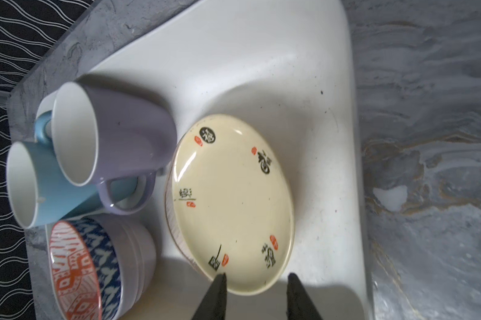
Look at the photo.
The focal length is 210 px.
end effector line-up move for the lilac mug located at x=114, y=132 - left by 12.2 cm, up by 3.3 cm
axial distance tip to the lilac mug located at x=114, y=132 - 11.4 cm
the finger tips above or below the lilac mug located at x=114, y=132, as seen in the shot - below
